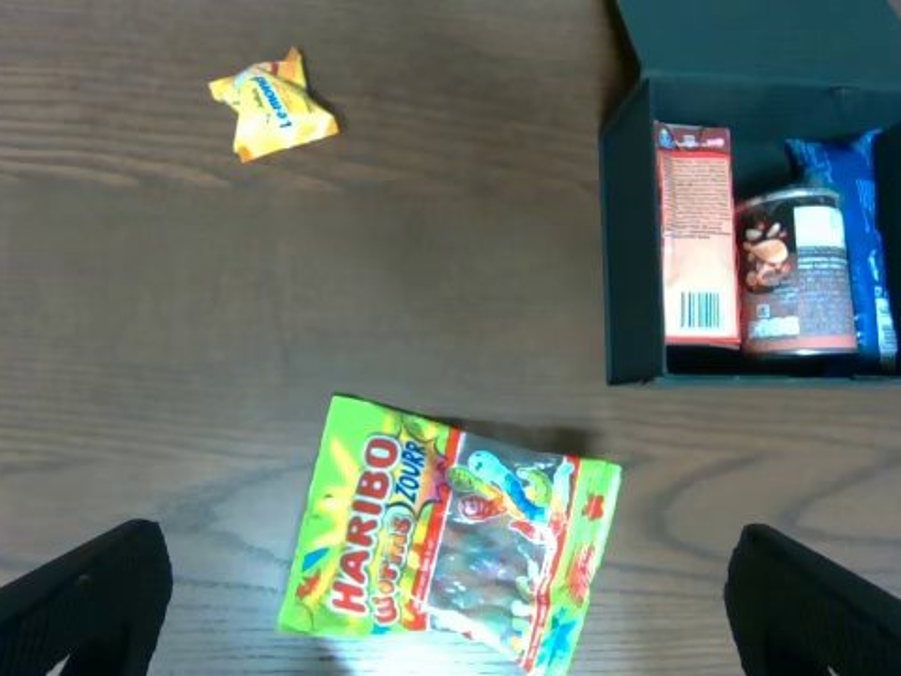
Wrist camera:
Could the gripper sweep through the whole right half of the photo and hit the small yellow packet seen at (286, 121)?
no

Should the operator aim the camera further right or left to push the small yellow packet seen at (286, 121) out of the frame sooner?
right

